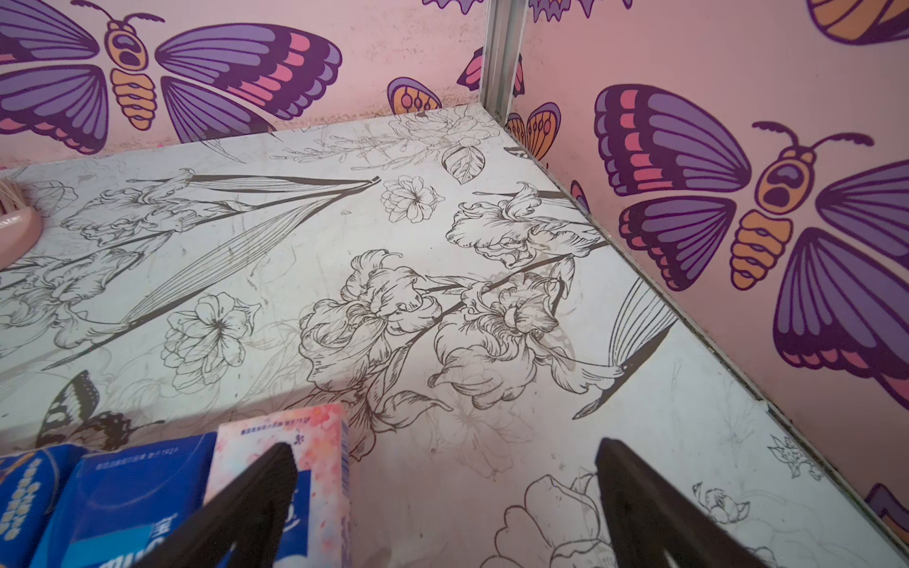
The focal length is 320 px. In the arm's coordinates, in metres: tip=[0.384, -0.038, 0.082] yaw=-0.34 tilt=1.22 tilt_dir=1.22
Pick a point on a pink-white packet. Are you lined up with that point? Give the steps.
Pink-white packet: pixel (320, 432)
Going straight down, the gripper lands at: (442, 509)
Gap right in the picture ≈ -0.055 m
Gap up in the picture ≈ 0.021 m
Picture right, in the arm's axes = (cos(yaw), sin(yaw)) = (cos(-0.34), sin(-0.34)) = (0.943, -0.333)
Picture up, in the arm's axes = (-sin(yaw), cos(yaw)) = (0.333, 0.943)
Move = gap right * picture right + gap up * picture up = -0.055 * (0.943, -0.333) + 0.021 * (0.333, 0.943) = (-0.045, 0.038) m
Goal = tip + move = (0.384, -0.038) + (-0.045, 0.038) = (0.339, 0.000) m
Distance to move = sqrt((-0.045)^2 + 0.038^2) = 0.059 m
Lined up (within 0.02 m)? 0.059 >= 0.02, so no
